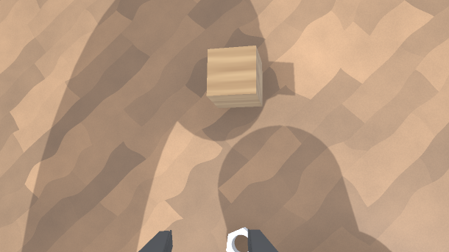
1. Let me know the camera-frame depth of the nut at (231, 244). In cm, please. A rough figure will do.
26 centimetres or so.
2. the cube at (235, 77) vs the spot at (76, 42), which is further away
That's the spot at (76, 42).
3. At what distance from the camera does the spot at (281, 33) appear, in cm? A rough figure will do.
Roughly 29 centimetres from the viewpoint.
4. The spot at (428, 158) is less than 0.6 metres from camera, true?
Yes
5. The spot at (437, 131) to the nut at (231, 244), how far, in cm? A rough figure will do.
It's about 16 centimetres.
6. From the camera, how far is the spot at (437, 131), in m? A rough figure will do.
It's roughly 0.25 metres from the lens.
